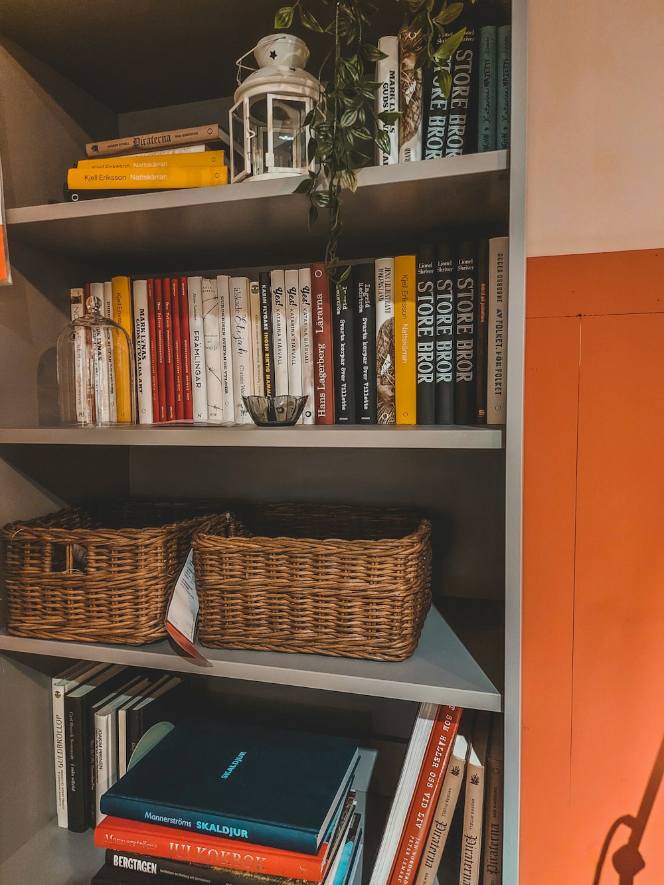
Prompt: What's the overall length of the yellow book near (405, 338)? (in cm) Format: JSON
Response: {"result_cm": 20.6}

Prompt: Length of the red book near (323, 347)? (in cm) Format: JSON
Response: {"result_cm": 20.3}

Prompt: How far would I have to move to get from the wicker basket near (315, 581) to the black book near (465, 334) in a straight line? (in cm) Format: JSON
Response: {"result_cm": 34.0}

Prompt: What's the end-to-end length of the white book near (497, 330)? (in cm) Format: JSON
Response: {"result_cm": 21.4}

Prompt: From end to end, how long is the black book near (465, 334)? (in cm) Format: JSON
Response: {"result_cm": 21.8}

